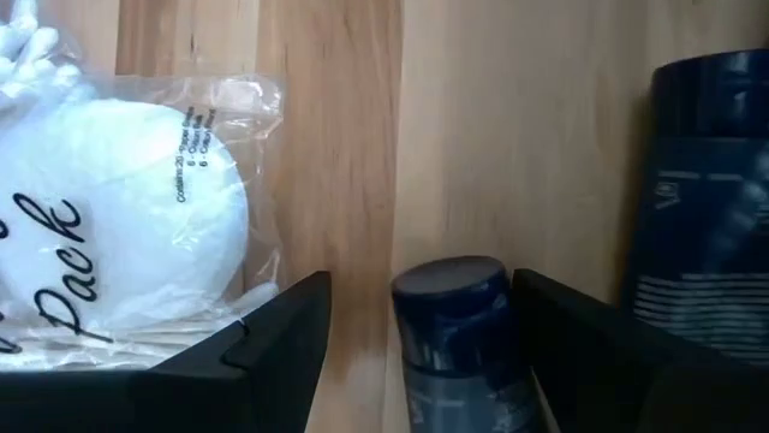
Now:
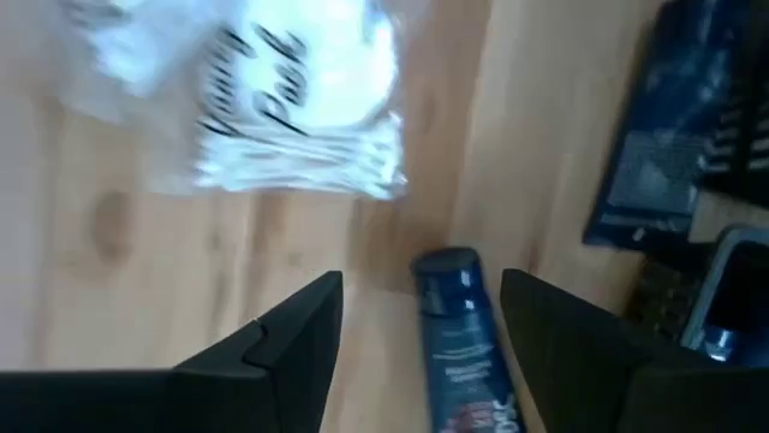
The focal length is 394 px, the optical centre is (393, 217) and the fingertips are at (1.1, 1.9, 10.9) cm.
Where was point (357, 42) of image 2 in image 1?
[167, 198]
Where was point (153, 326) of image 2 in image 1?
out of view
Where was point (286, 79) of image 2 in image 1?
[69, 267]
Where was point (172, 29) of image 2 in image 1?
out of view
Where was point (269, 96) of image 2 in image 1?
[52, 294]
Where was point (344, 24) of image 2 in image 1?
[143, 175]
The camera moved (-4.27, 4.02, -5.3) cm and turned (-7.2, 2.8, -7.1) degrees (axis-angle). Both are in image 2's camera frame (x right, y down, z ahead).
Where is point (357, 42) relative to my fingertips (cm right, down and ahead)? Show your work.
Same point in image 1: (167, 198)
Lens distortion: small
Without the rotation = (167, 198) rotated by (7.2, -2.8, 7.1) degrees = (144, 116)
Shift in x = 144 − 357 = -213 px
Pixels from centre = 144 − 393 = -249 px
Depth = (focal length × move right − pixels from centre × move ahead) ÷ shift = (394 × (-4.27) − (-249) × (-5.3)) ÷ (-213) = (-1682.38 − 1319.7) ÷ (-213) = -3002.08 ÷ (-213) = 14.1 cm
Right of the camera = (x − centre x) × depth ÷ focal length = (357 − 393) × 14.1 ÷ 394 = -1.3 cm
Down from the camera = (y − centre y) × depth ÷ focal length = (42 − 217) × 14.1 ÷ 394 = -6.3 cm
From the fingertips = (right, down, depth) − fingertips = (-1.3, -6.3, 14.1) − (1.1, 1.9, 10.9) = (-2.4, -8.2, 3.2) cm
If I closed now, would that point be between the fingertips? no
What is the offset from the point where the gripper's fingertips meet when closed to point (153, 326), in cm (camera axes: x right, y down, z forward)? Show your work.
Same point in image 1: out of view, so can't triangulate
Depth by eye ≈ 17.7 cm
Right of the camera ≈ -10.9 cm
Down from the camera ≈ 5.0 cm
From the fingertips = (right, down, depth) − fingertips = (-10.9, 5.0, 17.7) − (1.1, 1.9, 10.9) = (-12.0, 3.1, 6.8) cm
If I closed now, would that point be between the fingertips? no
